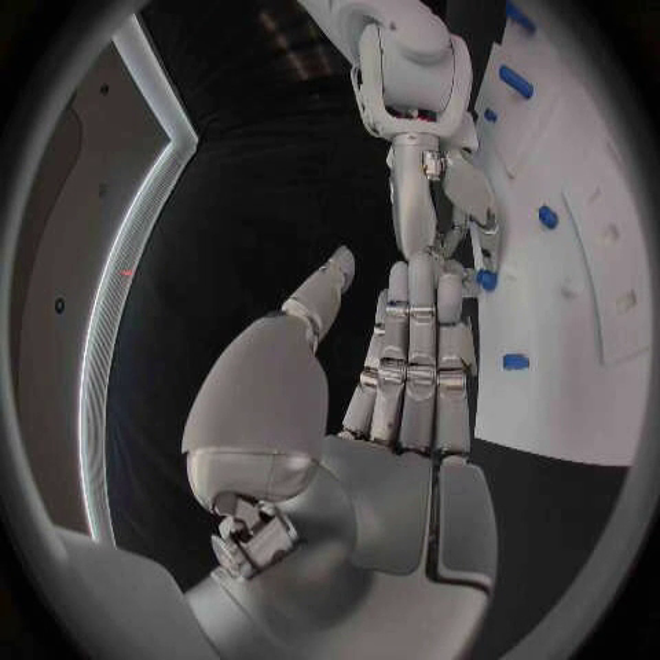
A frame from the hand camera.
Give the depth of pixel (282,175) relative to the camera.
Depth: 87.2 cm.
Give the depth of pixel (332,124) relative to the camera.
Depth: 93.1 cm.
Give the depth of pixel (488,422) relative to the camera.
Depth: 17.7 cm.
